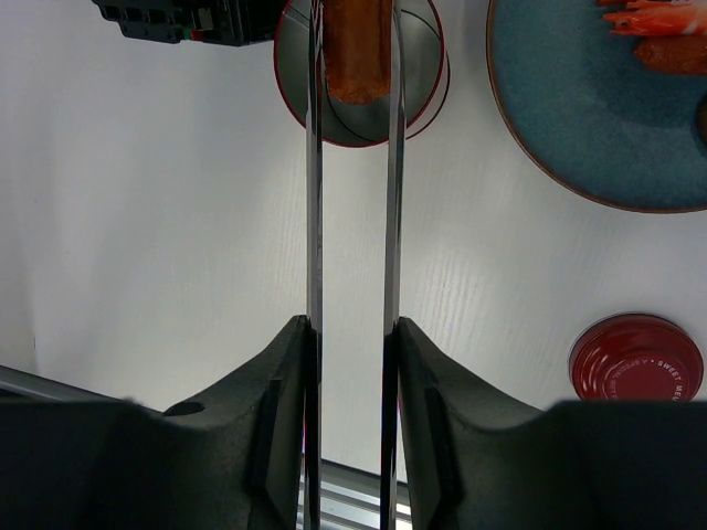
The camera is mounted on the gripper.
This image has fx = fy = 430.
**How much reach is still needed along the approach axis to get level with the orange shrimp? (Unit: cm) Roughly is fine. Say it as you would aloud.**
Eighteen centimetres

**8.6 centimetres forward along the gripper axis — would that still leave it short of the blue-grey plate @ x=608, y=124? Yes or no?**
Yes

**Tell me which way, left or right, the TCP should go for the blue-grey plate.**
Right

